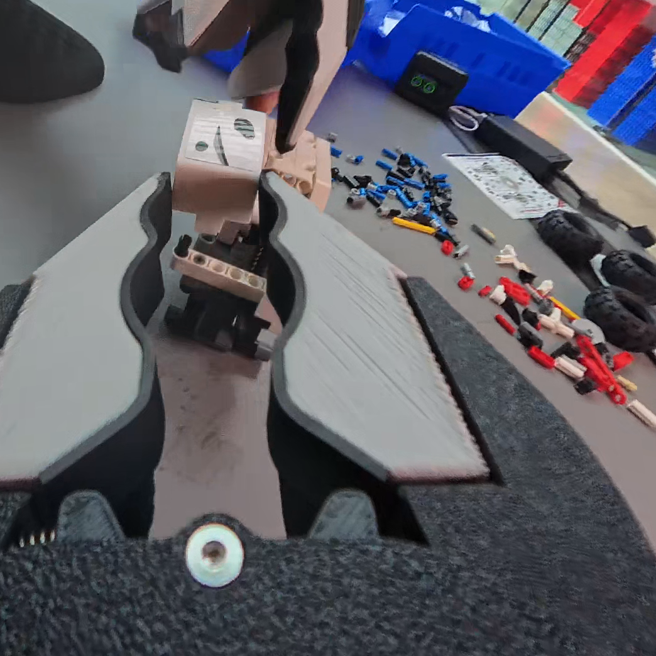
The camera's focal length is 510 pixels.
[request] Tell me the distance between point 422,425 and point 107,4. In mm, please.
[reply] 577 mm.
[request] Any idea how far point 345,19 is from point 32,357, in mm?
[reply] 207 mm.
[request] How much distance separates the camera from point 32,357, in mm?
[reply] 73 mm.
